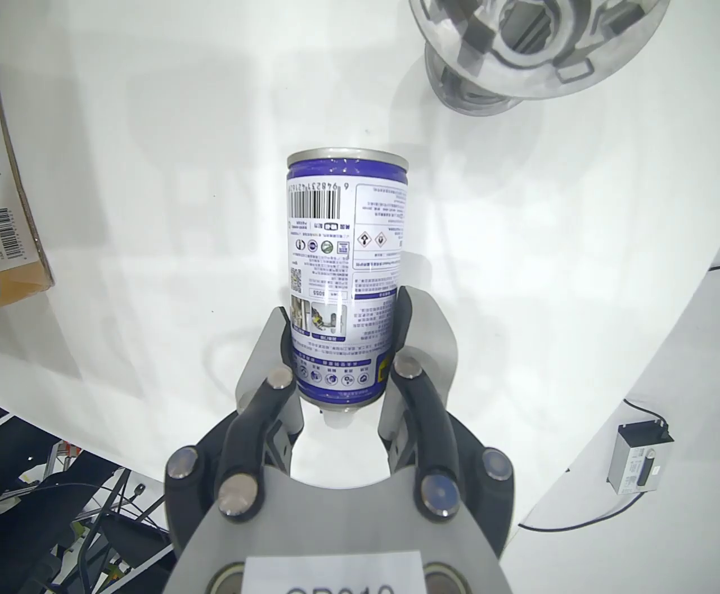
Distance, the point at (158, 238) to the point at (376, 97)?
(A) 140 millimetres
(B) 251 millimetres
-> (A)
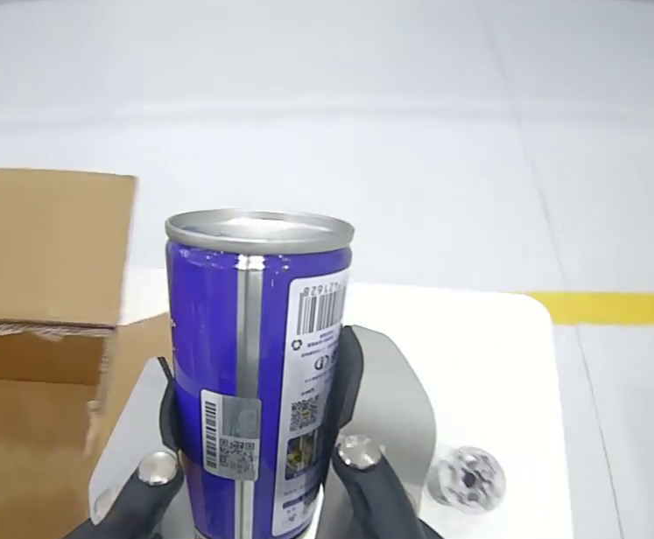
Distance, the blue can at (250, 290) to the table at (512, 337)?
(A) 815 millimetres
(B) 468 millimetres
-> (B)
